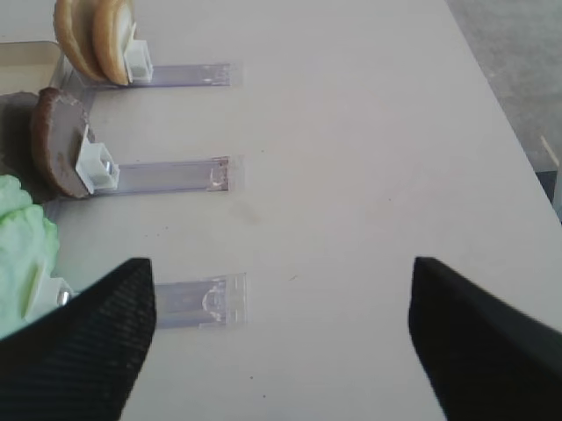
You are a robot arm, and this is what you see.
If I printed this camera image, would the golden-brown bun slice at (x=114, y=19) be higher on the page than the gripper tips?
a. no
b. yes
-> b
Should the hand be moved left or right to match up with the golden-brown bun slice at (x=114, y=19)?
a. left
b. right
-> a
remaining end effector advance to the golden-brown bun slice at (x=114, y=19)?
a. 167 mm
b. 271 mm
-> b
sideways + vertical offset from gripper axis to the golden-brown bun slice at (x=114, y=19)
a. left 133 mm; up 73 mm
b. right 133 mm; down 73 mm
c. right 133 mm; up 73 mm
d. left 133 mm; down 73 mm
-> a
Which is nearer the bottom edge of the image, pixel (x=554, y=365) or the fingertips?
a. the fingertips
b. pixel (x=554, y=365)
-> b
